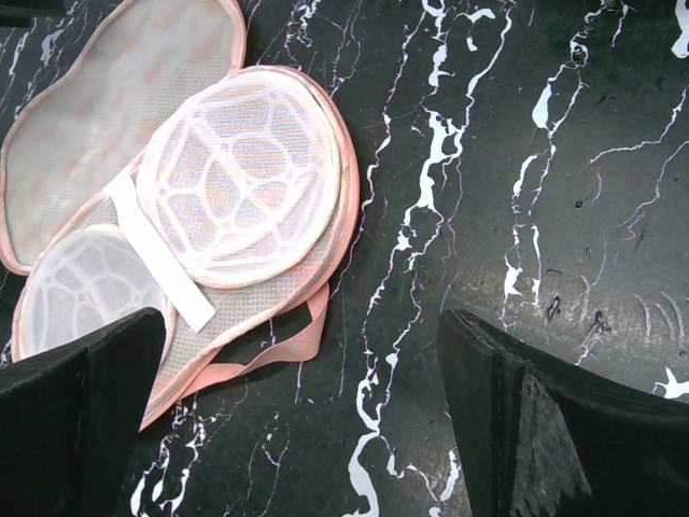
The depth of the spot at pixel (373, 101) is 31.1 centimetres.
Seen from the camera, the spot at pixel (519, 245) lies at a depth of 25.7 centimetres.
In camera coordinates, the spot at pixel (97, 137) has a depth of 41.2 centimetres.
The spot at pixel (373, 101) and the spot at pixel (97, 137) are 26.2 centimetres apart.
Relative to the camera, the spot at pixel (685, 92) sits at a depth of 24.3 centimetres.
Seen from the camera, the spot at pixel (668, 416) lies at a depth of 6.3 centimetres.
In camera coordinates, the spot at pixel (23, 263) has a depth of 40.8 centimetres.
